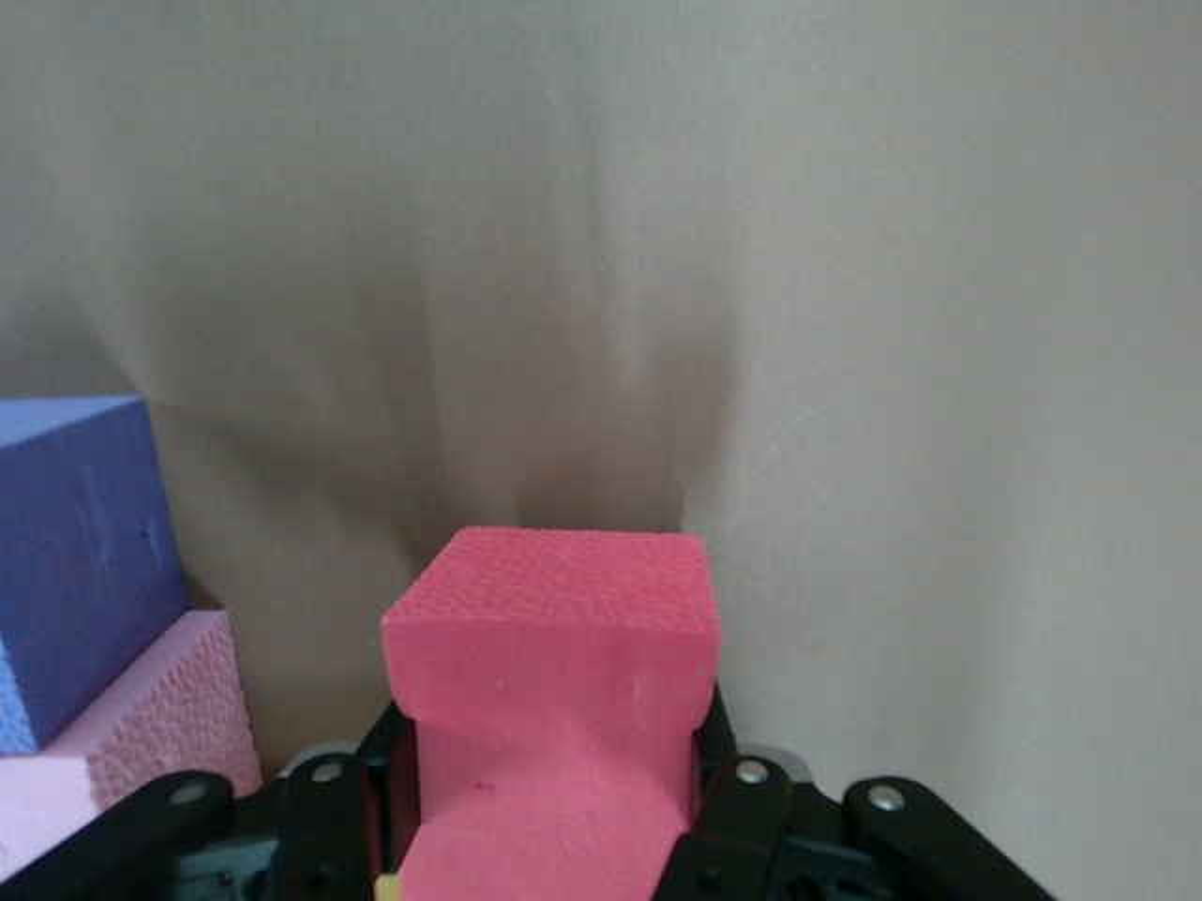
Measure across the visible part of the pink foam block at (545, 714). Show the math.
True size ~ 5.2 cm
Opposite edges: (410, 714), (703, 714)
Size in the image = 703 - 410 = 293 px
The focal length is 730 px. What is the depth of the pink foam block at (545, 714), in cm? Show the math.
Depth = focal length * true size / size in the image = 730 * 5.2 / 293 = 13.0 cm
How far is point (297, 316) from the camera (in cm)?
17.7
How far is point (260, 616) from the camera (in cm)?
20.0
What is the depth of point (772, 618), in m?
0.20
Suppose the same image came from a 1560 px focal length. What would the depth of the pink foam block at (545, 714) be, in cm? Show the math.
Depth = focal length * true size / size in the image = 1560 * 5.2 / 293 = 27.7 cm
